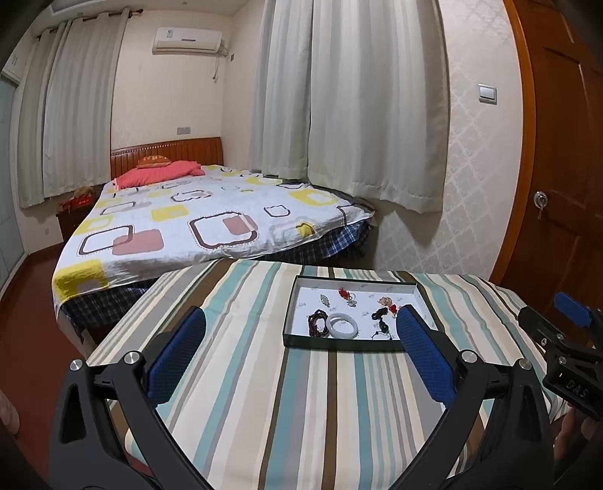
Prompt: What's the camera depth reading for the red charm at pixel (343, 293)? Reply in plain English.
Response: Depth: 57.2 cm.

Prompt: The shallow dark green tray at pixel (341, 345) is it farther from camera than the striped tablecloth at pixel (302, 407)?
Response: Yes.

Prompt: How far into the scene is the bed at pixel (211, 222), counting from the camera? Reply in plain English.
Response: Approximately 87.3 cm.

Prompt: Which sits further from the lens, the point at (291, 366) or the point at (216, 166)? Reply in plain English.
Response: It would be the point at (216, 166).

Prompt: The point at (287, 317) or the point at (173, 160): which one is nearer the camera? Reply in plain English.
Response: It looks like the point at (287, 317) is nearer.

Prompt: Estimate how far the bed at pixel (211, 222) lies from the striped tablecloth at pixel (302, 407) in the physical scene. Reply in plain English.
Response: Somewhere around 75.8 cm.

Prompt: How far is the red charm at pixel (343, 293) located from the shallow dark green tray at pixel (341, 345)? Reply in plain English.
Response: I get 18.9 cm.

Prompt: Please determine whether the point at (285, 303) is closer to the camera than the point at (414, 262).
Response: Yes.

